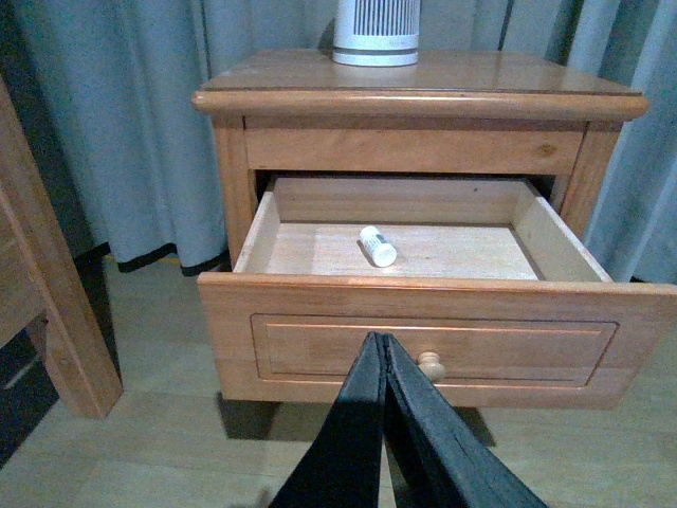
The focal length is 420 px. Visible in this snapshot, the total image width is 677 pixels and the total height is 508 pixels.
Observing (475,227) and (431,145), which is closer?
(431,145)

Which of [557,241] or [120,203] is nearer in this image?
[557,241]

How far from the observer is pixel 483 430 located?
0.66 m

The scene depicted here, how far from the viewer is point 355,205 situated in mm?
595

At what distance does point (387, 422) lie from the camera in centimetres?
8.4

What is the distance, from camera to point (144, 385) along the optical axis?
2.399 ft

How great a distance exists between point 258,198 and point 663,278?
2.925 feet

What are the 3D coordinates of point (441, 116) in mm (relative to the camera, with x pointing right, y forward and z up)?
(111, 451, 153)

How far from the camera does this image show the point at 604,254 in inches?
36.78

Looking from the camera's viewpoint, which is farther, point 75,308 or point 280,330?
point 75,308

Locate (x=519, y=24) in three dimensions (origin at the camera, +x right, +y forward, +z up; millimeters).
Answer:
(320, 736, 413)

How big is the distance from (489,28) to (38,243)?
0.79m

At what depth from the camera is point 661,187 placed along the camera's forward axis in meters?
0.78

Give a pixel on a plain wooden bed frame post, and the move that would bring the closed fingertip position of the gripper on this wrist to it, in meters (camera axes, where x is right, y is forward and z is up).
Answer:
(53, 287), offset (-0.379, 0.443, -0.014)

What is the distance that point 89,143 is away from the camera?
797 mm

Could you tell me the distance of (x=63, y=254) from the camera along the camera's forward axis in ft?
1.83

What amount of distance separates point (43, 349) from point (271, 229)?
376 millimetres

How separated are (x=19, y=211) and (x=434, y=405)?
1.870ft
